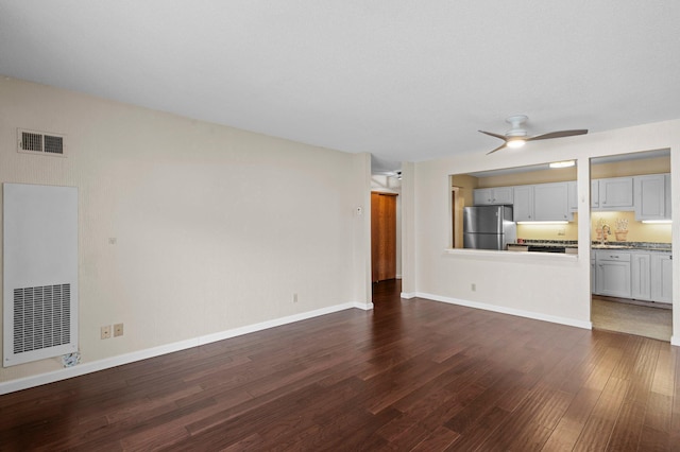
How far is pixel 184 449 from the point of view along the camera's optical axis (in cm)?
205

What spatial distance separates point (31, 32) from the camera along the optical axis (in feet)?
6.82

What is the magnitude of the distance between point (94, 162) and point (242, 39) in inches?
81.0

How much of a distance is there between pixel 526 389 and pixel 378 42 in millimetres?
2940

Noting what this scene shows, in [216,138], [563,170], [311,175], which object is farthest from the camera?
[563,170]

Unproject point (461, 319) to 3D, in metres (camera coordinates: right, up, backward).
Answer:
(1.74, -1.35, -4.74)

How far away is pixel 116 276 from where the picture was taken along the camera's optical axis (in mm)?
3234

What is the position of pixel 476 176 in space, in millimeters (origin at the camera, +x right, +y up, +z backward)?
(3252, 1177, -7879)

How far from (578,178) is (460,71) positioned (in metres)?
2.96

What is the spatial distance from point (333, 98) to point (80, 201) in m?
2.53

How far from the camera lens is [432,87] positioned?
286cm

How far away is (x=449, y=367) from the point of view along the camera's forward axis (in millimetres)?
3178

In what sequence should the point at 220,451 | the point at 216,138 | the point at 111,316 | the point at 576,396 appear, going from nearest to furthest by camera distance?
the point at 220,451 → the point at 576,396 → the point at 111,316 → the point at 216,138

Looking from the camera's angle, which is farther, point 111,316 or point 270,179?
point 270,179

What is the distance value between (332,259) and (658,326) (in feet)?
14.8

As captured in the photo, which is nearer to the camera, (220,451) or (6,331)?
(220,451)

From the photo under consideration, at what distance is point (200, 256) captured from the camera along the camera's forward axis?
3811 millimetres

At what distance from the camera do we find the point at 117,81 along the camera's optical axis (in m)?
2.78

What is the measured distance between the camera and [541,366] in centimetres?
319

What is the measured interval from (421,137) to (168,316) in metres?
3.78

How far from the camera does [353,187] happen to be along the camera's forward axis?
5.59 m

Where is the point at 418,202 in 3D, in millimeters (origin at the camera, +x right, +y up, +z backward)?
(1471, 450, -6230)

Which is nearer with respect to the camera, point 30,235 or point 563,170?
point 30,235
